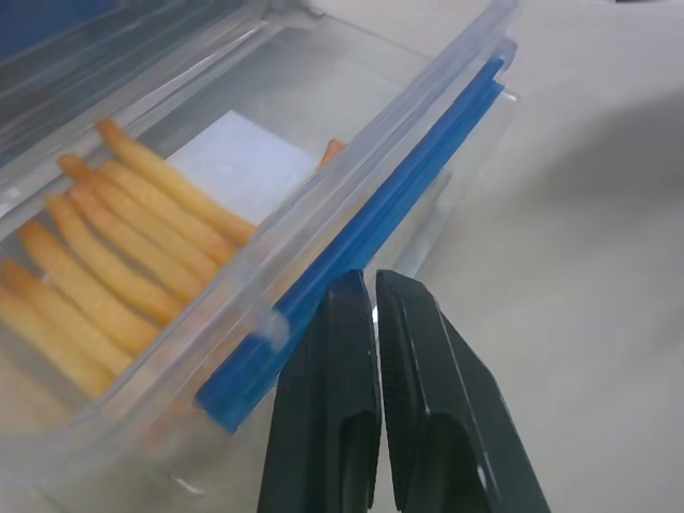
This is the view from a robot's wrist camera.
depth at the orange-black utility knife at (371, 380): not visible
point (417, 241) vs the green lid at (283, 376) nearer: green lid not visible
